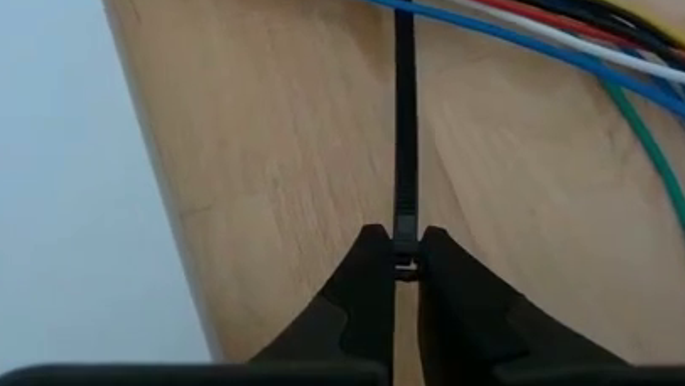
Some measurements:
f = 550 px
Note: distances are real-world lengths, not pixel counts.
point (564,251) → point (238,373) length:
10.9 centimeters
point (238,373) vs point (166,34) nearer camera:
Point (238,373)
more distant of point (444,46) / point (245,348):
Point (444,46)
